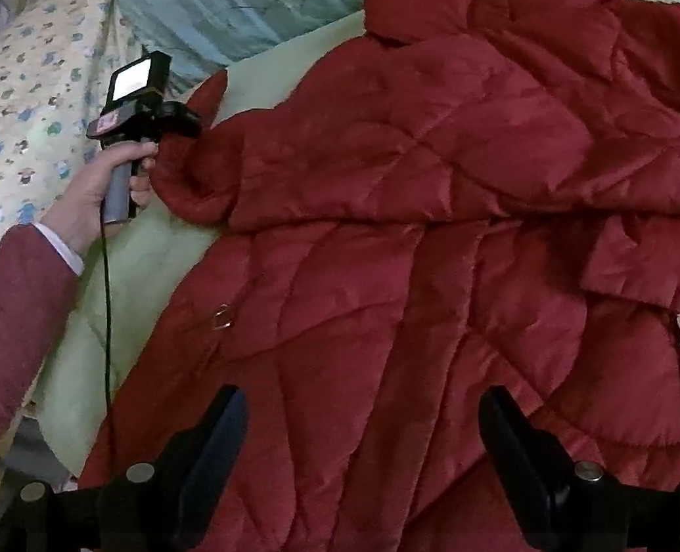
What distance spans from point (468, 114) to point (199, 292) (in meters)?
0.243

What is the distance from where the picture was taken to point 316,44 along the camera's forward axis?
494 millimetres

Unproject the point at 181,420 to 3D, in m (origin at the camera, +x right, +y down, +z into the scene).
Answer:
(-0.112, 0.101, 0.257)

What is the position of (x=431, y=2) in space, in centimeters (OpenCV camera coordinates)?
(8.6, -26.5, 31.9)

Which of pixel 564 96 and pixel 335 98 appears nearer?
pixel 564 96

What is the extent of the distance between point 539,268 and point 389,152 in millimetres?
125

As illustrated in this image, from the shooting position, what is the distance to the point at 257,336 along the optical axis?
25.2 cm

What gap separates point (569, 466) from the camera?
0.229 feet

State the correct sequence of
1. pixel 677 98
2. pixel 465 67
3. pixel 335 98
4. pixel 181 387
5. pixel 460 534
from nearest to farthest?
pixel 460 534
pixel 677 98
pixel 465 67
pixel 181 387
pixel 335 98

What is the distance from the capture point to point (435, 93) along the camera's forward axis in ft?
0.796

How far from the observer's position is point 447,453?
0.511ft

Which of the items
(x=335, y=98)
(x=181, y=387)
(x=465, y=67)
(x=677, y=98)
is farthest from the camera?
(x=335, y=98)

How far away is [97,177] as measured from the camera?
13.31 inches

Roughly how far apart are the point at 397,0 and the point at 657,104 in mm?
280

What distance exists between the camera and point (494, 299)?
184mm

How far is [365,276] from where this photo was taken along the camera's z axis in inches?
9.14

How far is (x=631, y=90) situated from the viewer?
0.595 feet

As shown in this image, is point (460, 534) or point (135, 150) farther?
point (135, 150)

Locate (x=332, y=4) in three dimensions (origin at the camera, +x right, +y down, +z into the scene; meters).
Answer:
(-0.014, -0.376, 0.471)

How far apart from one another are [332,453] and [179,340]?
170 millimetres

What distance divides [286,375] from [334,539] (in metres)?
0.096

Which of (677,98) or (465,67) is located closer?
(677,98)

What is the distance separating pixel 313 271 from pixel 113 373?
0.293 m
